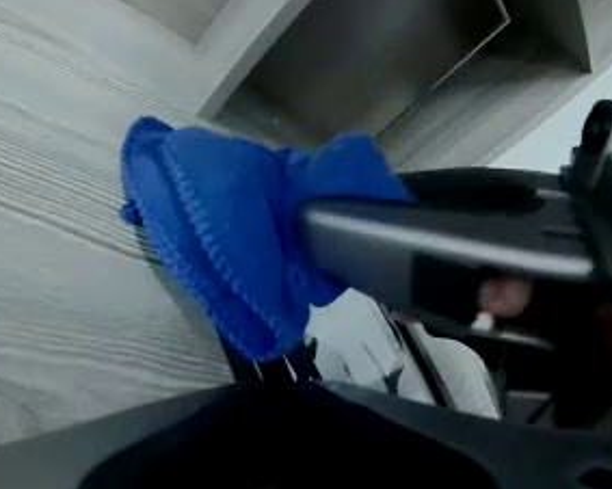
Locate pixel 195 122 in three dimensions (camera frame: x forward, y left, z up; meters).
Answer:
(0.193, 0.070, 0.079)

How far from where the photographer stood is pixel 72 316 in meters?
0.081

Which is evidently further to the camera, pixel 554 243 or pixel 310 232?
pixel 310 232

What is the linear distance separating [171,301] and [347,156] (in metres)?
0.085

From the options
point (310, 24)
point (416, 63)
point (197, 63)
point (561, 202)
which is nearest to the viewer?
point (561, 202)

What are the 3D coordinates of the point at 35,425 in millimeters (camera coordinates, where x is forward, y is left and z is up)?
(59, 65, -45)

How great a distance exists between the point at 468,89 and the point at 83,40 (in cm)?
38.6

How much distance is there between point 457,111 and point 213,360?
0.375m

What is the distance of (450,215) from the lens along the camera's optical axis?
0.094 metres

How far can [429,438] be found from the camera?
2.35 inches

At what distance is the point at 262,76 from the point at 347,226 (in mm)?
282

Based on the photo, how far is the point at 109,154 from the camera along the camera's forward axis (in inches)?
4.91

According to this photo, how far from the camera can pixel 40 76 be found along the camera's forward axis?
0.114 m

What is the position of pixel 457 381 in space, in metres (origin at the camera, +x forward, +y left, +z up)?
(0.258, -0.130, -0.117)

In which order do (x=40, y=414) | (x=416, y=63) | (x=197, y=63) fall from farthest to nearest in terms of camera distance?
(x=416, y=63) → (x=197, y=63) → (x=40, y=414)

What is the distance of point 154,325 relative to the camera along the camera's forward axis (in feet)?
0.330

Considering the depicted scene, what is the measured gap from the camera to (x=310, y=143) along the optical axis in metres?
0.335

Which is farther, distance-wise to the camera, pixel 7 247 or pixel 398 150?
pixel 398 150

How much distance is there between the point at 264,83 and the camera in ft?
1.060

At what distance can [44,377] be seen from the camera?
67mm

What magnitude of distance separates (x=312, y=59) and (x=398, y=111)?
144 mm

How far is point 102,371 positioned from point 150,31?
266 millimetres

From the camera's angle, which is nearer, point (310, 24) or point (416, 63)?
point (310, 24)
